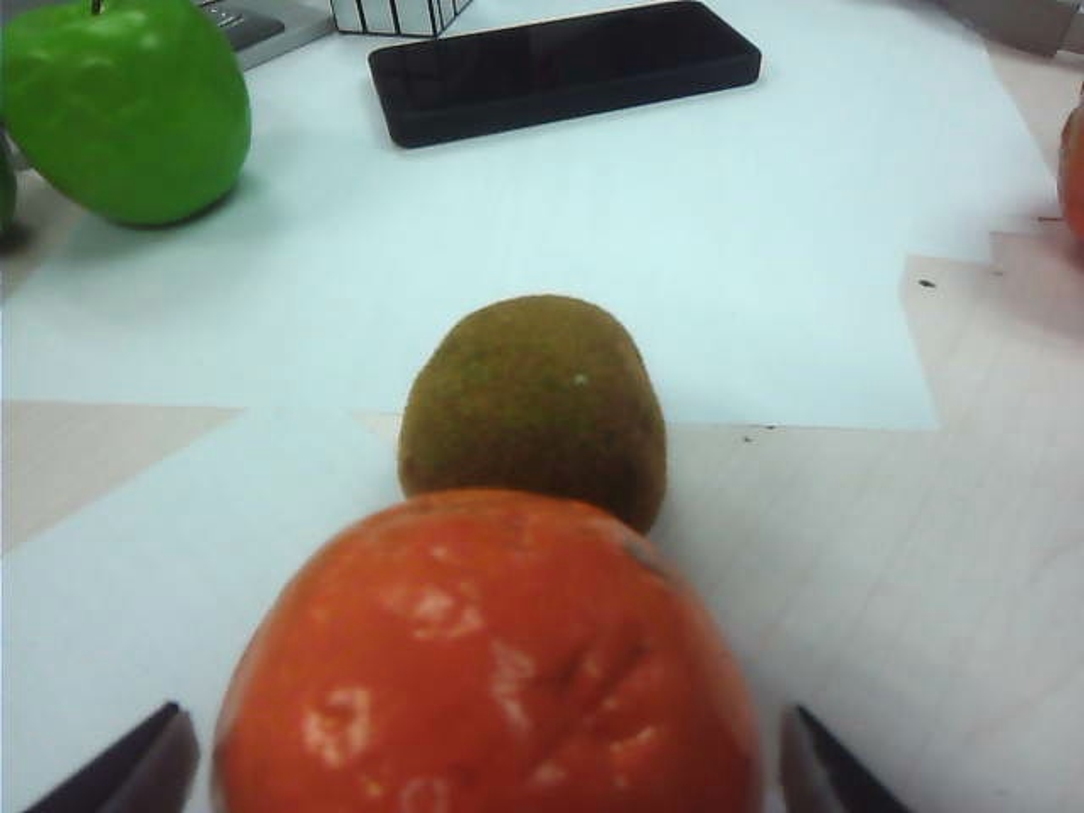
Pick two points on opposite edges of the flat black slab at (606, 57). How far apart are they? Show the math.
True span: about 16.7 cm
Edges: (379, 100), (739, 32)
Span in pixels = sqrt((739 - 379)^2 + (100 - 32)^2) = 366 px
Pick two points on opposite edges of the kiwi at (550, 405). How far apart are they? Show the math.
True span: about 5.5 cm
Edges: (414, 384), (665, 424)
Span in pixels = sqrt((665 - 414)^2 + (424 - 384)^2) = 254 px
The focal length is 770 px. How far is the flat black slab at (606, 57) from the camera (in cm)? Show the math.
Distance from the camera = focal length * true span / span in pixels = 770 * 16.7 / 366 = 35.1 cm
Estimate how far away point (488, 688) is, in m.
0.080
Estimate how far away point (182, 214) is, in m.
0.286
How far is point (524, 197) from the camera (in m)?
0.292
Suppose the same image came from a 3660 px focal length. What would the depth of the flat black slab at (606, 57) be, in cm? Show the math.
Distance from the camera = focal length * true span / span in pixels = 3660 * 16.7 / 366 = 167.0 cm
